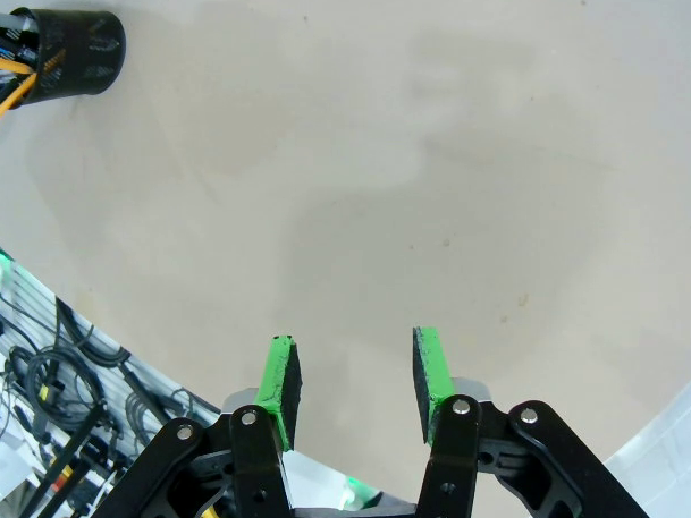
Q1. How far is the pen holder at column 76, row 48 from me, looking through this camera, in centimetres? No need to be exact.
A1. 24 cm

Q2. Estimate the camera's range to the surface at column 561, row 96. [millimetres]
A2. 242 mm

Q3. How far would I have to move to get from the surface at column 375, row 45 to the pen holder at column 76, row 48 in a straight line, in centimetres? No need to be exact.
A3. 23 cm

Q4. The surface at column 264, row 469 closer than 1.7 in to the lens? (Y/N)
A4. N

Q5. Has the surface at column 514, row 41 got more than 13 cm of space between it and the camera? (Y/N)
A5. Y

